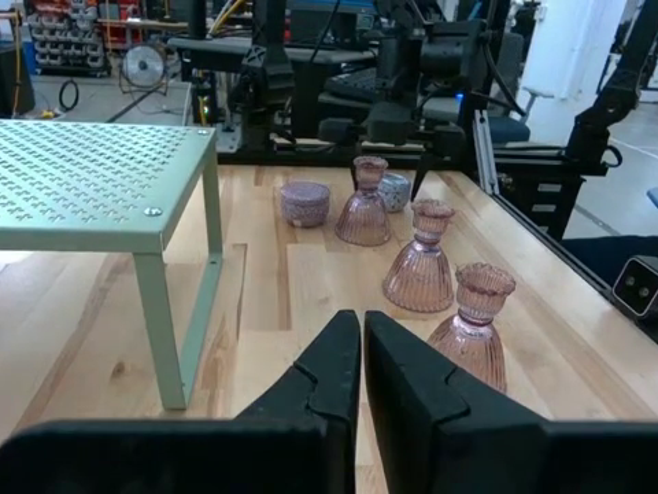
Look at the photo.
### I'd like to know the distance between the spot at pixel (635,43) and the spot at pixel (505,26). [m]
0.21m

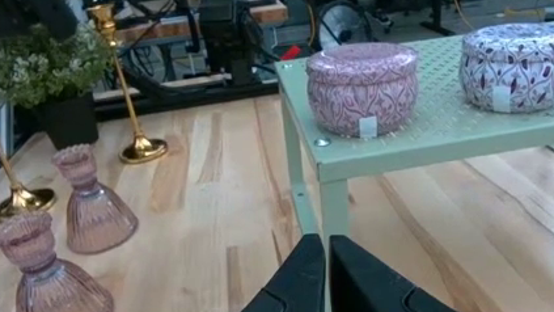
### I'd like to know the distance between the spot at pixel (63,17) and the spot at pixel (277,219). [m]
0.27m

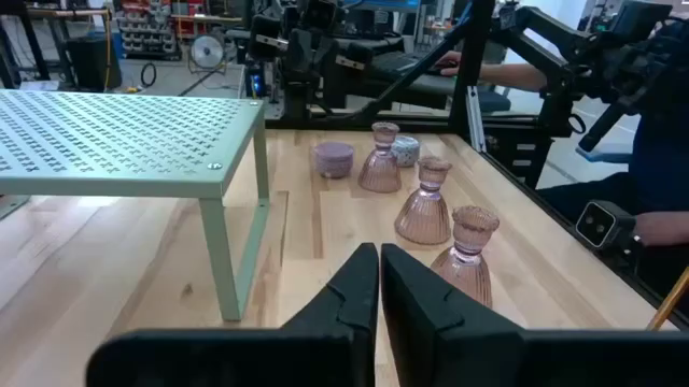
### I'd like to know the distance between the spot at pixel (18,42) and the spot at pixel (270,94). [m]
3.77m

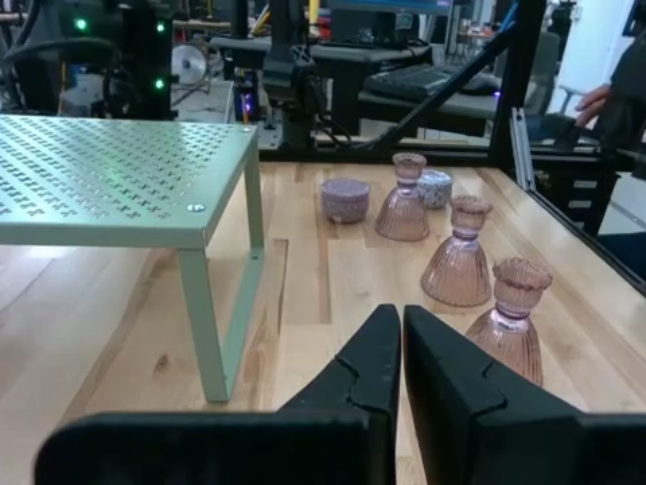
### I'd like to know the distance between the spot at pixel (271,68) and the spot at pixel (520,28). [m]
0.40m

